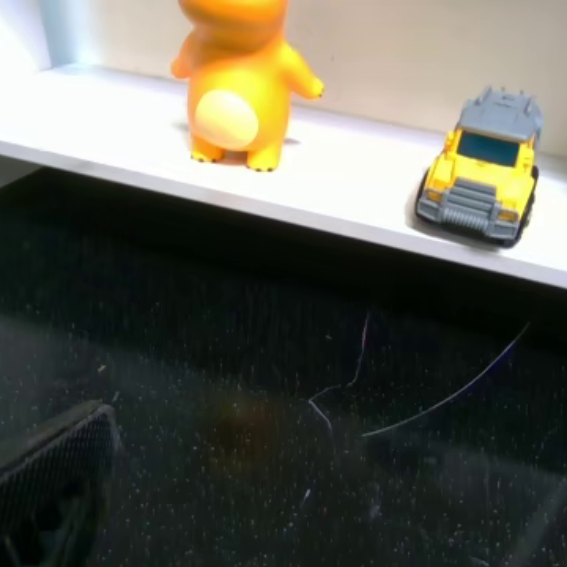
Q: How wide must the gripper open to fit around the yellow truck, in mm? No need to be exact. Write numbers in words.
A: fifty-four millimetres
Q: So how far is the orange duck at column 235, row 79 from the yellow truck at column 482, row 164, in mm? No need to be exact. Write numbers in words.
A: one hundred fifty-three millimetres
